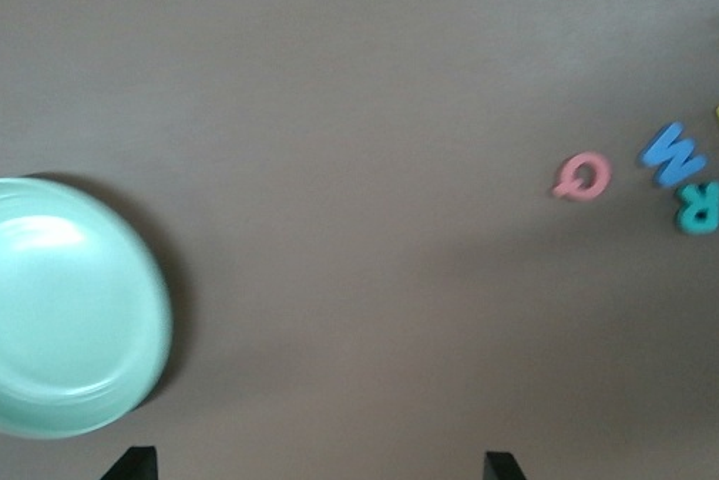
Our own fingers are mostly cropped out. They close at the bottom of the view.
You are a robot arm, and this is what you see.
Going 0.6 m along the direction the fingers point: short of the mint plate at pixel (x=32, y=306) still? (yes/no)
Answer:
No
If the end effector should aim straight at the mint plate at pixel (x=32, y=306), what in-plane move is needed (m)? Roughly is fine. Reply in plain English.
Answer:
Lining the jaws up with the mint plate at pixel (x=32, y=306) requires a translation of 0.24 m left and 0.01 m up.
